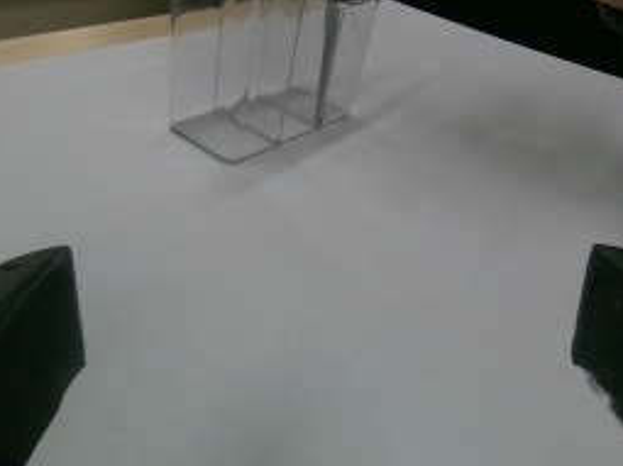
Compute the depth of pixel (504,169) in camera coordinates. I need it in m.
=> Somewhere near 0.370 metres.
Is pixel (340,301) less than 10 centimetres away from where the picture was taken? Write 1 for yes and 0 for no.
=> 0
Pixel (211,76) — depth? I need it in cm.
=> Roughly 29.0 centimetres from the viewpoint.
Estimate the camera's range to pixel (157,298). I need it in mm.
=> 219 millimetres.
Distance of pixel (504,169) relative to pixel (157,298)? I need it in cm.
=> roughly 25.7 centimetres
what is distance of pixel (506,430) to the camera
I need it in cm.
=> I'd estimate 20.2 centimetres.
